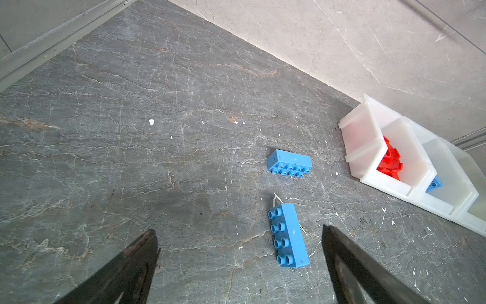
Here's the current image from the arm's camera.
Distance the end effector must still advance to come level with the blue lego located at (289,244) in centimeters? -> 6.5 cm.
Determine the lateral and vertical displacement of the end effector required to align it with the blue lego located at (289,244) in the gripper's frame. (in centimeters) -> 5.5 cm right; 9.7 cm down.
